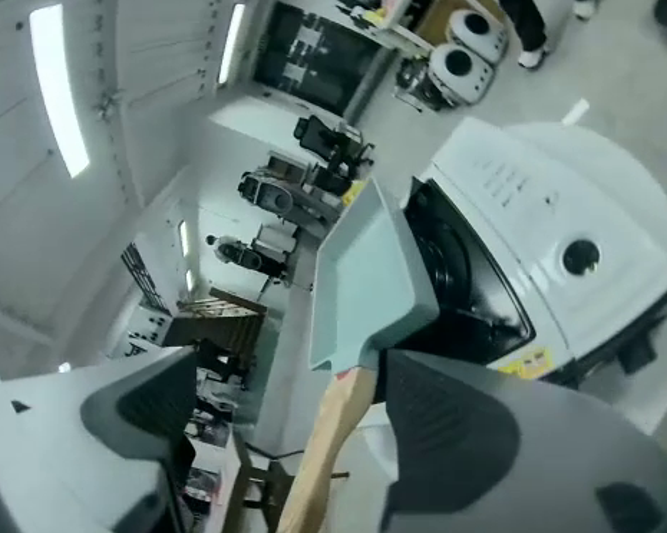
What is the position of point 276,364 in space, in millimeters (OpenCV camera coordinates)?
(-655, 1193, 2433)

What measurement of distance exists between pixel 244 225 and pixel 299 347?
269.4 centimetres

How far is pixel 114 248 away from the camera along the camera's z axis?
1.849m

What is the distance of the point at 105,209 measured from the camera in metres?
1.654

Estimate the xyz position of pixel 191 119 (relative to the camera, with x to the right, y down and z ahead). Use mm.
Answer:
(-2074, -2240, 2394)

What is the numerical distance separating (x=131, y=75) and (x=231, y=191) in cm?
241.7

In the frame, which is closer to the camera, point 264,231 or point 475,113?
point 475,113

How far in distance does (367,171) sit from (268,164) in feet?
4.783

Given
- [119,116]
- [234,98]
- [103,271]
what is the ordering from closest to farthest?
[119,116]
[103,271]
[234,98]

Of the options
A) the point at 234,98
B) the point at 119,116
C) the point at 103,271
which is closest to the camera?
the point at 119,116

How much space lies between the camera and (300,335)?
2746mm

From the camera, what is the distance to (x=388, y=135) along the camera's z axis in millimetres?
2417

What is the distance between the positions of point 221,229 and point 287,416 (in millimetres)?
3765

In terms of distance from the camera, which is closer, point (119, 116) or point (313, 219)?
point (119, 116)

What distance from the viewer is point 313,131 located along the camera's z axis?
8.932 ft

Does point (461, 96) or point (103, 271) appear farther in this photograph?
point (103, 271)

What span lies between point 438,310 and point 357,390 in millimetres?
77

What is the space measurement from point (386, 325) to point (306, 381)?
2.380 metres

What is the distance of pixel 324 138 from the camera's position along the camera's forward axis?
2.778 m

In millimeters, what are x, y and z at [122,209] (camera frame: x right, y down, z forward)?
(-2775, -729, 1991)

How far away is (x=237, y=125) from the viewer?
2.655 m

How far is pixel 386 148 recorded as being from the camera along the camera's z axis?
234.5cm

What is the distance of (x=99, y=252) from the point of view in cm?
171.7
